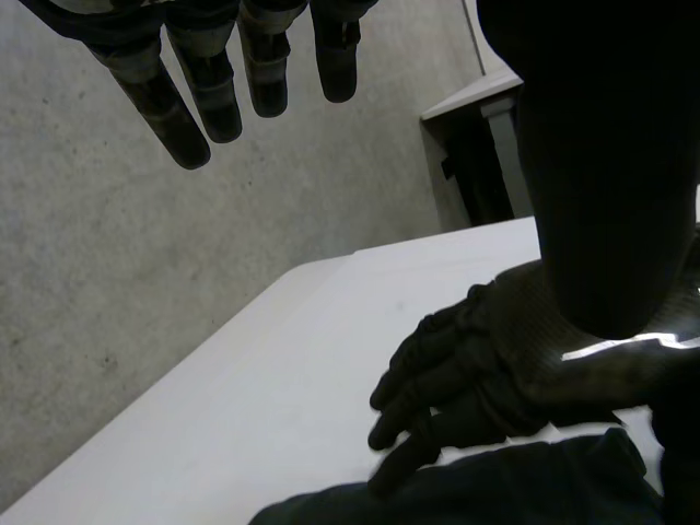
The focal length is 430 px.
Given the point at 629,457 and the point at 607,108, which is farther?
the point at 629,457

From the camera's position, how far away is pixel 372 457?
36.8cm

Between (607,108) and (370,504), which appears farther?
(370,504)

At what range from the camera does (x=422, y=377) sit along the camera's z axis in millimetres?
241

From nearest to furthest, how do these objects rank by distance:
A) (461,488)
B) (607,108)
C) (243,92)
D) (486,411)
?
(607,108) < (486,411) < (461,488) < (243,92)

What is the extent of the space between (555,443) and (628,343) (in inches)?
6.15

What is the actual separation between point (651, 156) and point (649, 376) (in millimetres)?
88

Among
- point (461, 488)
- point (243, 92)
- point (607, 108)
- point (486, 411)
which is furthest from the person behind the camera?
point (243, 92)

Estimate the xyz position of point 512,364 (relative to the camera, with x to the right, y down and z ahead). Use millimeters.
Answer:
(74, 45, 196)

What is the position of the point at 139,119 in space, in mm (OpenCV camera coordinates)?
(-355, -246, 715)

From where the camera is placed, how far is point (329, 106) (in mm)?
1116

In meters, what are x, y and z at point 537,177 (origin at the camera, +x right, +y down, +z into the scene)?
(0.066, -0.031, 0.151)

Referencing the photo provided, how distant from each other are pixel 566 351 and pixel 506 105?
1.293 m

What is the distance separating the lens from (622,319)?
15.7 cm

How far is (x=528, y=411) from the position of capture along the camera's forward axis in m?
0.188

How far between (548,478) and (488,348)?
0.122 metres

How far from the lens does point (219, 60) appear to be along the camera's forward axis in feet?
0.528

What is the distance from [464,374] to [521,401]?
0.110 feet

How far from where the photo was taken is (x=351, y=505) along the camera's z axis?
30.3 cm

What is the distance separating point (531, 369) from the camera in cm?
18.9

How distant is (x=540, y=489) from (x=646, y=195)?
8.28 inches

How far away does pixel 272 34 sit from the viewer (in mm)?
157

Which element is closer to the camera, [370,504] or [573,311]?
[573,311]
